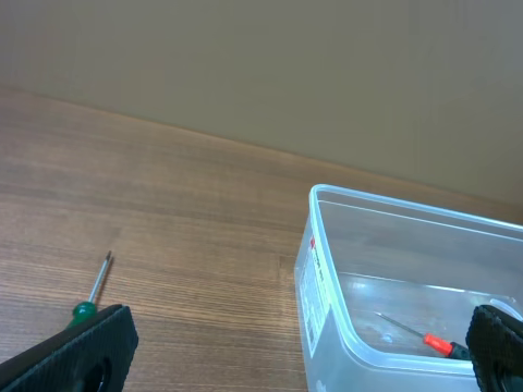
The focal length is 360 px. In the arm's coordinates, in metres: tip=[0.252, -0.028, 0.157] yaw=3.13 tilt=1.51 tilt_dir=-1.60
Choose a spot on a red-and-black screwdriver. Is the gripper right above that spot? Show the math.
Red-and-black screwdriver: at (440, 345)
Going straight down, the gripper lands: below the picture
Error right in the picture ≈ 0.184 m
Error up in the picture ≈ 0.152 m
Picture right, in the arm's axes = (cos(yaw), sin(yaw)) = (cos(3.13), sin(3.13)) = (-1.000, 0.012)
Picture up, in the arm's axes = (-sin(yaw), cos(yaw)) = (-0.012, -1.000)
Move = error right · picture right + error up · picture up = 0.184 · (-1.000, 0.012) + 0.152 · (-0.012, -1.000) = (-0.186, -0.150) m
New position = tip + move = (0.252, -0.028) + (-0.186, -0.150) = (0.066, -0.178) m
Distance to move = √((-0.186)² + (-0.150)²) = 0.239 m
Lined up (within 0.02 m)? 0.239 ≥ 0.02, so no
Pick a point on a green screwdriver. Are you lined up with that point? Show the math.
Green screwdriver: at (92, 296)
Going straight down, the gripper lands: below the picture
Error right in the picture ≈ -0.121 m
Error up in the picture ≈ 0.133 m
Picture right, in the arm's axes = (cos(yaw), sin(yaw)) = (cos(3.13), sin(3.13)) = (-1.000, 0.012)
Picture up, in the arm's axes = (-sin(yaw), cos(yaw)) = (-0.012, -1.000)
Move = error right · picture right + error up · picture up = -0.121 · (-1.000, 0.012) + 0.133 · (-0.012, -1.000) = (0.119, -0.134) m
New position = tip + move = (0.252, -0.028) + (0.119, -0.134) = (0.371, -0.162) m
Distance to move = √(0.119² + (-0.134)²) = 0.179 m
Lined up (within 0.02 m)? 0.179 ≥ 0.02, so no
